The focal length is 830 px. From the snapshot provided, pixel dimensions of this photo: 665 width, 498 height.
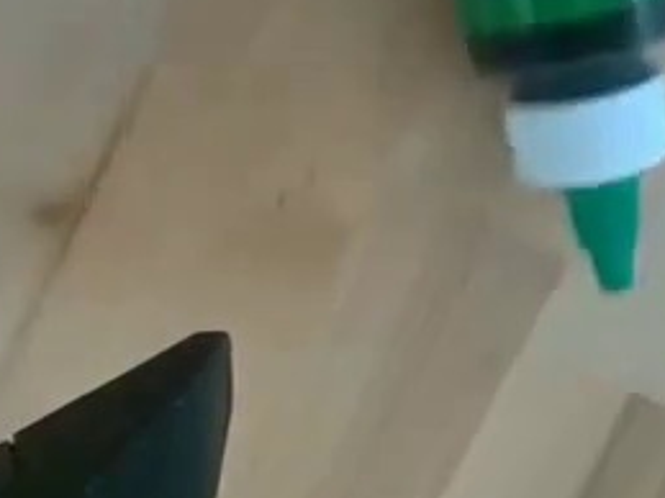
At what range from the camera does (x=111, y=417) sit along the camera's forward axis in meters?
0.081

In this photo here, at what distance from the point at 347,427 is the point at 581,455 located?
0.054 metres

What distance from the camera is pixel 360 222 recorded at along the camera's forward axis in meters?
0.155

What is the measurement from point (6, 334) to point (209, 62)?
58 millimetres

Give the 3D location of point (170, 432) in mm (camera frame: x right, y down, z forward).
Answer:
(-16, 18, 85)

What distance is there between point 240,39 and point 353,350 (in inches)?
2.43

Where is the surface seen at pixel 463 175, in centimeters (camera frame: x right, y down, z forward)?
(2.5, -1.4, 15.7)

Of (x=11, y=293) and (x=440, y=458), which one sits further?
(x=440, y=458)

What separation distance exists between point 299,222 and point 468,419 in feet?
0.185

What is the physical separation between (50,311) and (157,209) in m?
0.026

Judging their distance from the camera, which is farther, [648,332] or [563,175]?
[648,332]

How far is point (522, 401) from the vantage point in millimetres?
174

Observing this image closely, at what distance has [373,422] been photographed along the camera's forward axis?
0.552ft

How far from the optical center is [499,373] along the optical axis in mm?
171

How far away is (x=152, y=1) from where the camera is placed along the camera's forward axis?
13.8 cm

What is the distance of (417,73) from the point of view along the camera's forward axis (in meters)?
0.149

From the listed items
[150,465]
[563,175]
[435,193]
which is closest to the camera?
[150,465]

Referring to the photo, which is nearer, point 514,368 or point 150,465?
point 150,465

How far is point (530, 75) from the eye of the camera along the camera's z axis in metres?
0.128

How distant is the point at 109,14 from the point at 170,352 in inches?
2.52

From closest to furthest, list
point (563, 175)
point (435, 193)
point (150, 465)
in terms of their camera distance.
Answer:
point (150, 465) < point (563, 175) < point (435, 193)

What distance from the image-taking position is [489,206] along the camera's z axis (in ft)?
0.524

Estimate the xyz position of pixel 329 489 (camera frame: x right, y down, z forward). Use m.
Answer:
(0.000, 0.048, 0.171)
